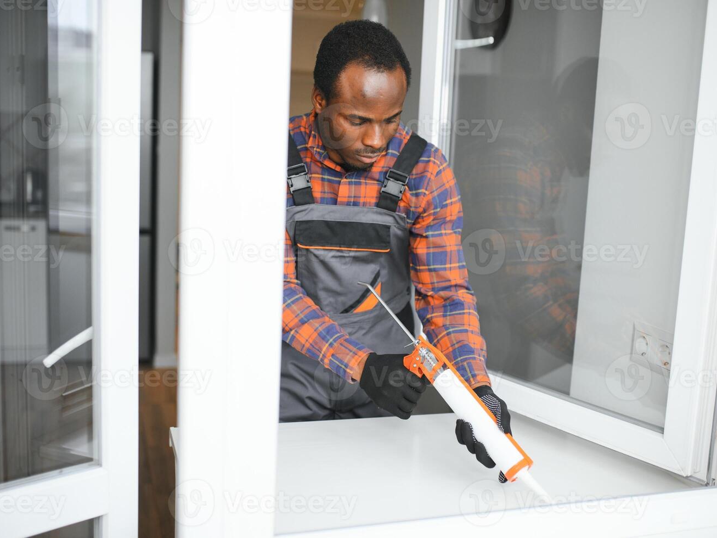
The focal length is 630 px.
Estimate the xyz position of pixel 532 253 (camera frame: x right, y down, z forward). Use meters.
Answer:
(0.43, -0.04, 1.56)

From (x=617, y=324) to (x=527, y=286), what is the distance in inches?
11.7

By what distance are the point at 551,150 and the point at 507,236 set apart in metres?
0.26

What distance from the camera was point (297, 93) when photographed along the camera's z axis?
161 cm

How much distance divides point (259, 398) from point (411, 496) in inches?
14.6

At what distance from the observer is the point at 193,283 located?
732 mm

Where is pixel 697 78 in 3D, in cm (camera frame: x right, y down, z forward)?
(61, -34, 112)

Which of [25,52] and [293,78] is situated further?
[293,78]

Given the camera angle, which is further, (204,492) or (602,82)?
(602,82)

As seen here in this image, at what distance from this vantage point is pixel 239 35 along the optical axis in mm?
708

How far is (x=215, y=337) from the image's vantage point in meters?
0.75

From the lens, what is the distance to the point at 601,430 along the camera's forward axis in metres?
1.23

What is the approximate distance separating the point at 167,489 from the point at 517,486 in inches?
73.8

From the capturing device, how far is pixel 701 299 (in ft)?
3.57

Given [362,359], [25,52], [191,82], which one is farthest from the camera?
[362,359]

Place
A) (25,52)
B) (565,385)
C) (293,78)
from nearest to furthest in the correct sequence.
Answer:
(25,52)
(565,385)
(293,78)

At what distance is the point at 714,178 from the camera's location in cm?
107

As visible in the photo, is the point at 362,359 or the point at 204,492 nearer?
the point at 204,492

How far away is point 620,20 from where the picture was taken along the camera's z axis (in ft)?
4.24

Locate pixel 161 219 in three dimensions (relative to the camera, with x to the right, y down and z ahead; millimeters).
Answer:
(-1241, -309, 4027)

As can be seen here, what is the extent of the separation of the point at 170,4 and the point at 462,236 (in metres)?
2.79

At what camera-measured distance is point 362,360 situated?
119 cm

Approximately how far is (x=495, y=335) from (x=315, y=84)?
81 centimetres
